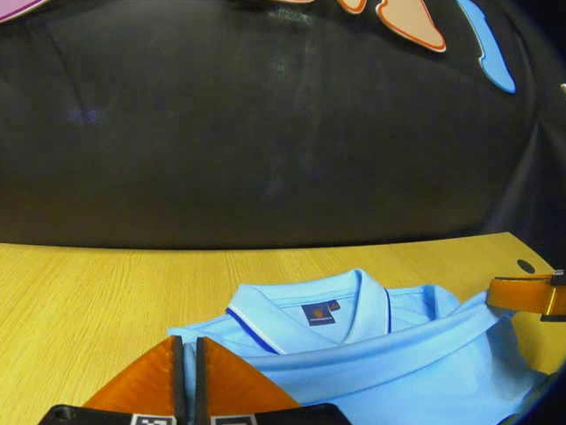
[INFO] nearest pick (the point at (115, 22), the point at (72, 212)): point at (115, 22)
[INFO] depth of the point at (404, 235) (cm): 41.2
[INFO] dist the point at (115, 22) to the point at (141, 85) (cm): 8.4
